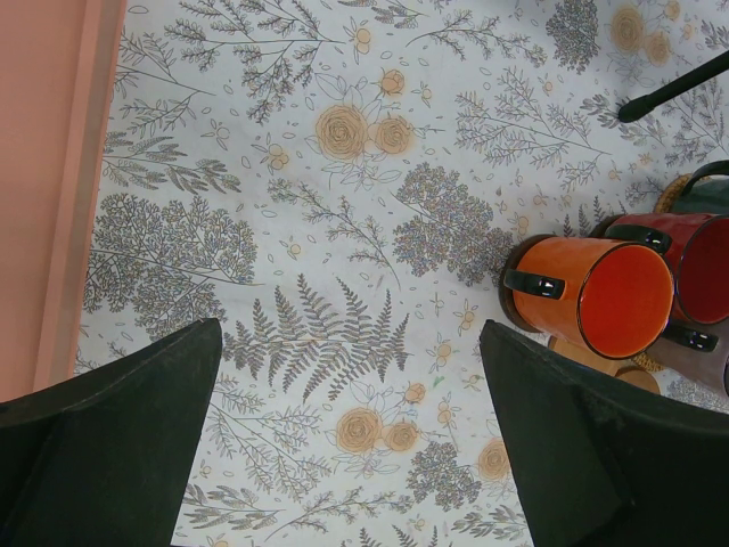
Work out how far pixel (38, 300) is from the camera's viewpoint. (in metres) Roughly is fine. About 0.27 metres.
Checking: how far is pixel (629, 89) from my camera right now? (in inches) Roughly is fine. About 16 inches.
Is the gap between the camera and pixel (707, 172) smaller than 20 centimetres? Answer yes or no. No.
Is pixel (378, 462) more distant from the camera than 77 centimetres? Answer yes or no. No.
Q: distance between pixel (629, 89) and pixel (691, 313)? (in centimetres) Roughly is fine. About 21 centimetres.
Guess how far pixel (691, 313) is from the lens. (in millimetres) About 360 millimetres.
